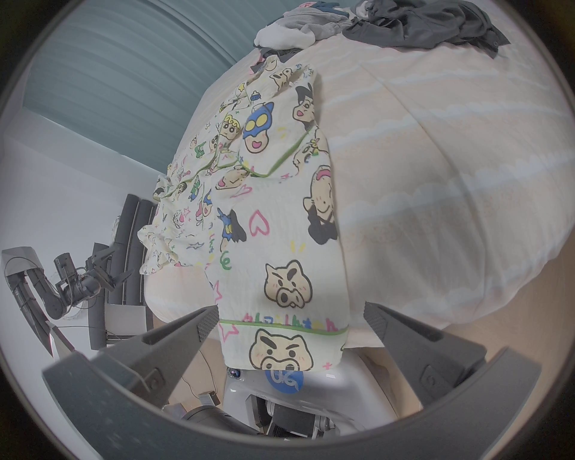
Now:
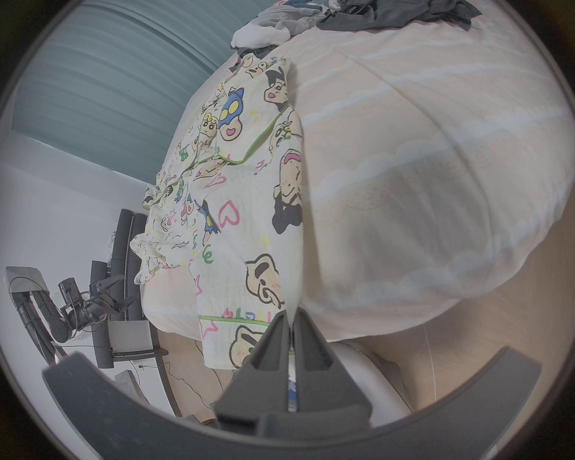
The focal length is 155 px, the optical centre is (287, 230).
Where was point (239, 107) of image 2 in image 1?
[267, 122]
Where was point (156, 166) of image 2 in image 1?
[167, 155]
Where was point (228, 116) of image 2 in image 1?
[255, 128]
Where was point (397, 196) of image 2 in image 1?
[409, 235]
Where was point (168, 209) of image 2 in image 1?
[181, 205]
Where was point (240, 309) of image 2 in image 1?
[259, 314]
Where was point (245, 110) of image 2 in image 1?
[273, 126]
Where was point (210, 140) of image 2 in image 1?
[230, 142]
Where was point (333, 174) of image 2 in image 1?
[355, 204]
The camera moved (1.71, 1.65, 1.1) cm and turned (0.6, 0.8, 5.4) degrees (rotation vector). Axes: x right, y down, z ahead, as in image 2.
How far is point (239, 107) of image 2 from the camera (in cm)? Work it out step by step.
In image 1: (267, 122)
Lens distortion: too large to triangulate
Estimated depth ≈ 12.9 cm
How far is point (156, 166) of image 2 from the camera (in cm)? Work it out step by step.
In image 1: (167, 155)
Lens distortion: too large to triangulate
Estimated depth ≈ 150.7 cm
